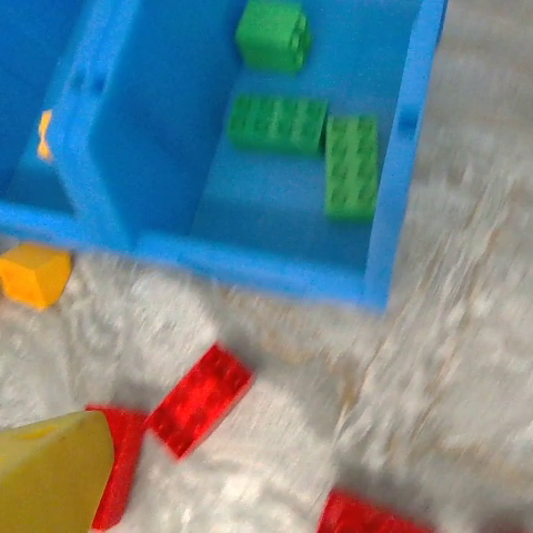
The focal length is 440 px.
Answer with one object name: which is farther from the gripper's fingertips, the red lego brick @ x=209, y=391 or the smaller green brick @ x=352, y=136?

The smaller green brick

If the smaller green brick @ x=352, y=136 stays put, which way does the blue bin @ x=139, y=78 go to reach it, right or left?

Right

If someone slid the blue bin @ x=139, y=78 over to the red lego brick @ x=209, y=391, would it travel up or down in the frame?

Down

